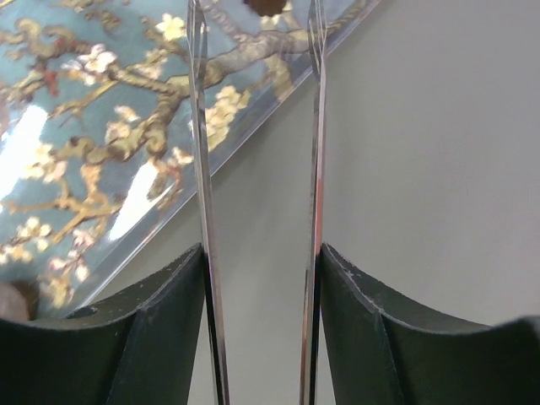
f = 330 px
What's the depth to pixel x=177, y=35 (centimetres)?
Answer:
19.6 cm or so.
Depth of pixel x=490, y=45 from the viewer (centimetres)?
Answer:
24.3 cm from the camera.
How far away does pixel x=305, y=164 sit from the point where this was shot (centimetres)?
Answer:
Looks like 22.0 cm.
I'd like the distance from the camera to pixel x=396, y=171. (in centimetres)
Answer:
23.3 cm, roughly.
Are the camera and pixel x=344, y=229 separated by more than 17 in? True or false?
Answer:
False.
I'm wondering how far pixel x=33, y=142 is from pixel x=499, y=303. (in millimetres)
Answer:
My estimate is 341 mm.
